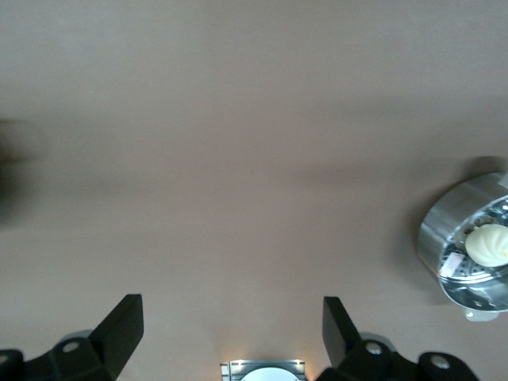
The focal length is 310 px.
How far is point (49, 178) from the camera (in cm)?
51.9
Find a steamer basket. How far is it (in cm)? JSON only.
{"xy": [468, 254], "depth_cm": 56.7}
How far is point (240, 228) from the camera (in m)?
0.561
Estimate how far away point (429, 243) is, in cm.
52.8
